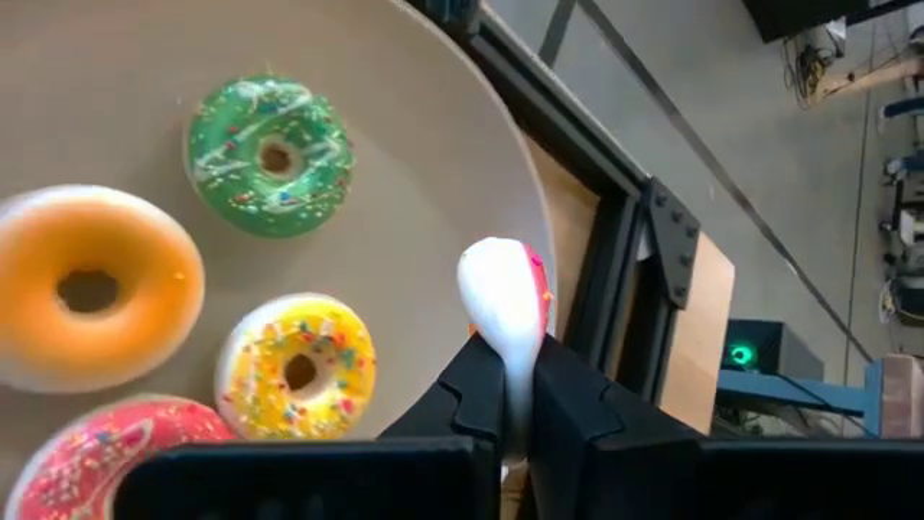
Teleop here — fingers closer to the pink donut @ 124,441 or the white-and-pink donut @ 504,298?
white-and-pink donut
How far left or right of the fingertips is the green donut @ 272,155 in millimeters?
left: 76
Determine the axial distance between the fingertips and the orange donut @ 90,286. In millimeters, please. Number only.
15
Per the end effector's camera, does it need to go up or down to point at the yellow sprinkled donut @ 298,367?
down
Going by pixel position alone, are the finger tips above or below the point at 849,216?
below
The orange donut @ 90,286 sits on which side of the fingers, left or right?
left
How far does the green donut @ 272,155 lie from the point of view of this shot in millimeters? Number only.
154
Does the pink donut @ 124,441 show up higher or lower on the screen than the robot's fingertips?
lower
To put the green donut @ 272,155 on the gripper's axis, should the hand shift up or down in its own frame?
up
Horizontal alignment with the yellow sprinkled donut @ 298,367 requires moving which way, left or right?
left
